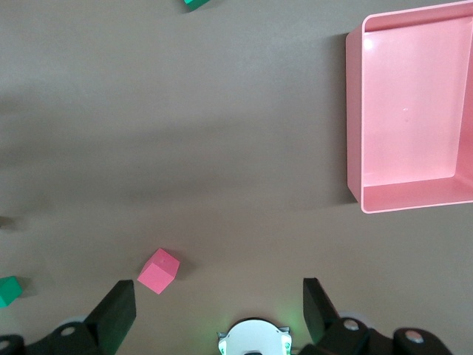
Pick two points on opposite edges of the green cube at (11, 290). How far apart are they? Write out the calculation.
Actual span ≈ 5.9 cm
Edges: (11, 276), (11, 302)
Apparent span = 302 - 276 = 26 px
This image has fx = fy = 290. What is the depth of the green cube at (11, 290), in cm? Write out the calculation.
Depth = focal length × actual span / apparent span = 290 × 5.9 / 26 = 65.8 cm
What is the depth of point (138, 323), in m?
0.741
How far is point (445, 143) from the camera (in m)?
0.574
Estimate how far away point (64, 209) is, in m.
0.636
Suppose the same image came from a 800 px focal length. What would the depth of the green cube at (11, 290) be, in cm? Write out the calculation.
Depth = focal length × actual span / apparent span = 800 × 5.9 / 26 = 181.5 cm
